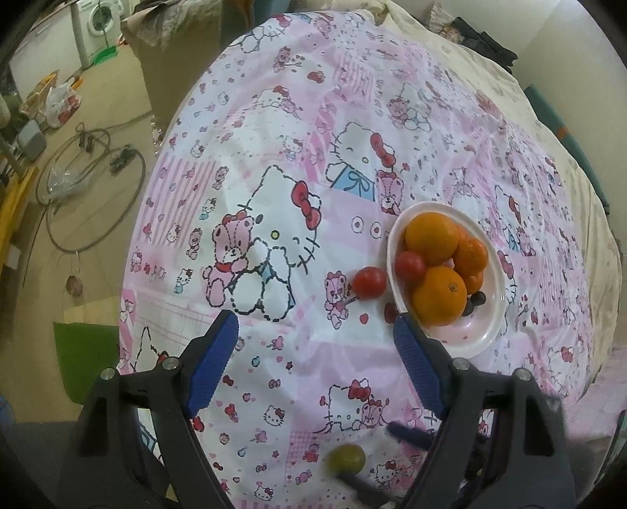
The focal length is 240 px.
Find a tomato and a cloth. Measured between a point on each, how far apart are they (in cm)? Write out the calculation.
Tomato: pixel (368, 281), depth: about 21.3 cm
Cloth: pixel (347, 124), depth: about 30.3 cm
Difference across the image: about 20.5 cm
Depth difference = 30.3 - 21.3 = 9.0 cm
Straight-line distance = sqrt(difference across the image^2 + depth difference^2) = sqrt(20.5^2 + 9.0^2) = 22.4 cm
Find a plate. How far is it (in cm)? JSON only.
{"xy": [471, 334], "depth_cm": 23.8}
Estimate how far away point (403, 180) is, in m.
0.292
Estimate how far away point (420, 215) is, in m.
0.245
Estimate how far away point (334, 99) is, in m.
0.311
